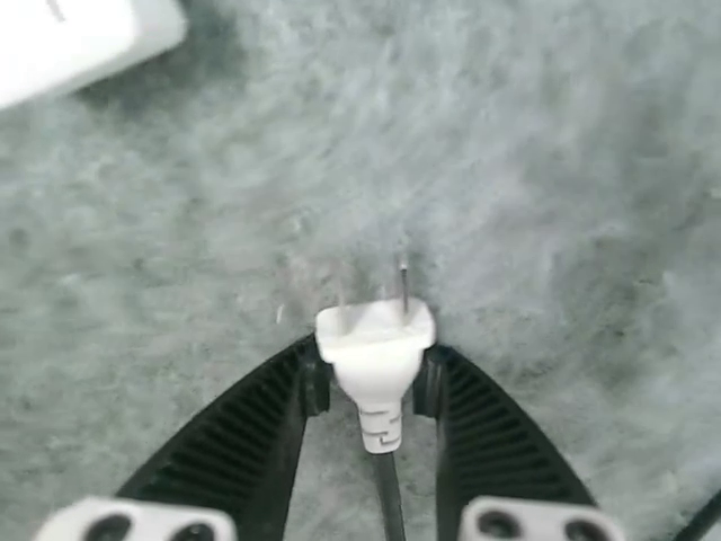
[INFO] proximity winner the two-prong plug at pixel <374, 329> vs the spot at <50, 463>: The two-prong plug at pixel <374, 329>.
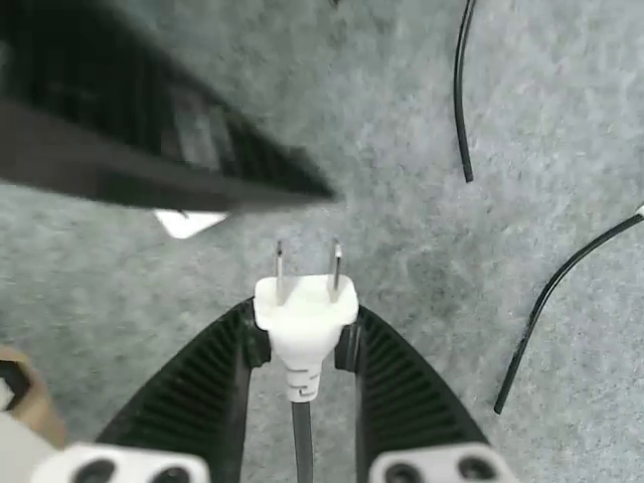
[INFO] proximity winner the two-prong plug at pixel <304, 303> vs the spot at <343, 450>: The two-prong plug at pixel <304, 303>.
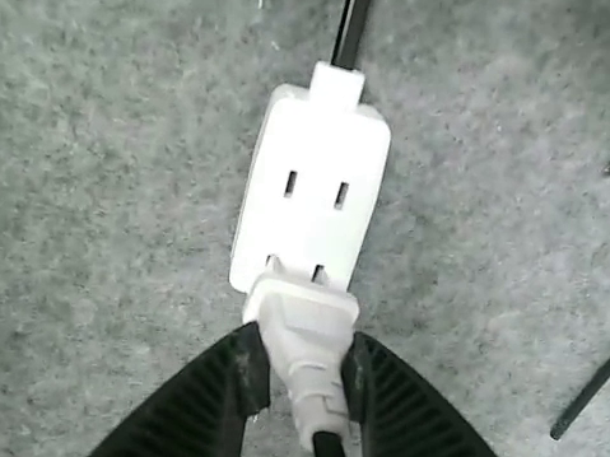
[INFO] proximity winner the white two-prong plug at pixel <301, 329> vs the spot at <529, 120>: The white two-prong plug at pixel <301, 329>.
